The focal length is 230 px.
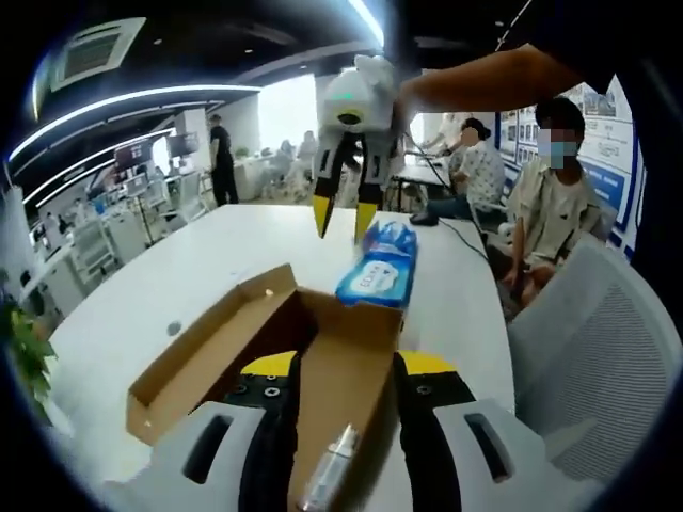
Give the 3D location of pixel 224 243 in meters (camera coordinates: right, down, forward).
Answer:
(-0.411, -0.032, 0.656)

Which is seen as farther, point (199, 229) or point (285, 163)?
point (285, 163)

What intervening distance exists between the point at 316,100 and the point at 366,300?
5.029 meters

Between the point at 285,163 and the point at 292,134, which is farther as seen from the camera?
the point at 292,134

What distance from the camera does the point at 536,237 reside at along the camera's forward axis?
75.5 centimetres

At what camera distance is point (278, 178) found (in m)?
3.913

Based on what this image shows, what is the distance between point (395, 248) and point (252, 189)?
3.944 m

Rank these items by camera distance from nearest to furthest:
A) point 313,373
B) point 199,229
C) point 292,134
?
1. point 313,373
2. point 199,229
3. point 292,134

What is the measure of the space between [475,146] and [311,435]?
1846 mm

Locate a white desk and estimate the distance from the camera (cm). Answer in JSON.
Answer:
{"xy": [240, 251], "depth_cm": 60.5}

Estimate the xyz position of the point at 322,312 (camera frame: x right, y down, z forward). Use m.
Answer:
(-0.040, 0.086, 0.320)

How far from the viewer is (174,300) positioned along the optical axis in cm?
41.1

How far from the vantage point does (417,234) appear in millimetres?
645

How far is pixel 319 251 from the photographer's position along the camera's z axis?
58.5 cm

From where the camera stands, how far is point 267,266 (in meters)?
0.533

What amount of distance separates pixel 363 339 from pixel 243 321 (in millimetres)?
183

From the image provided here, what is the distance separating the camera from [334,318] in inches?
12.51

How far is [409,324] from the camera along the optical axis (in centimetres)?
35.6
